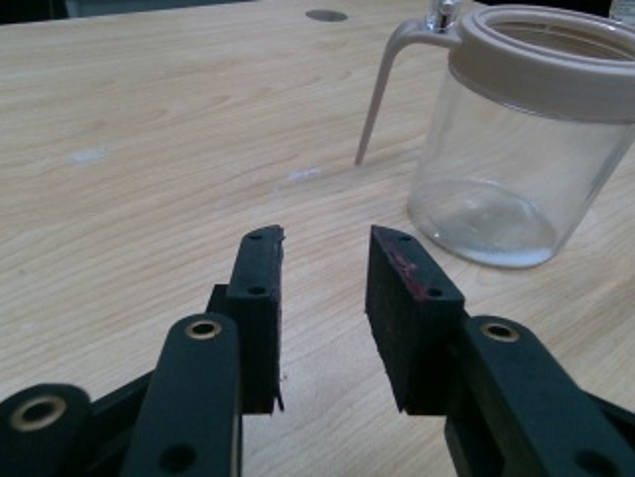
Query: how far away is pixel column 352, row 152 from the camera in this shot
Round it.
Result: 27 centimeters.
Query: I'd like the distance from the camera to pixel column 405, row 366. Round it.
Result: 8 centimeters.
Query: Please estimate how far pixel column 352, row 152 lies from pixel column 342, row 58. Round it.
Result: 17 centimeters.
